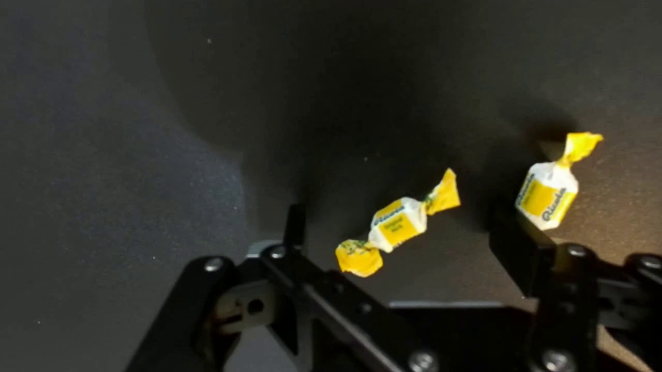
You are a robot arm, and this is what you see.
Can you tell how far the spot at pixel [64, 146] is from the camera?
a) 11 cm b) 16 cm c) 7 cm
b
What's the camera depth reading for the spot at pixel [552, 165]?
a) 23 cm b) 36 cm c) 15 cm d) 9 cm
c
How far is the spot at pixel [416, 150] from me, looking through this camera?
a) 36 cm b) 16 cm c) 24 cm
b
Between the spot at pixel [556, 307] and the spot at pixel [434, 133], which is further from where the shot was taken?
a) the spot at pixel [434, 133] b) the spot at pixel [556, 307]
a
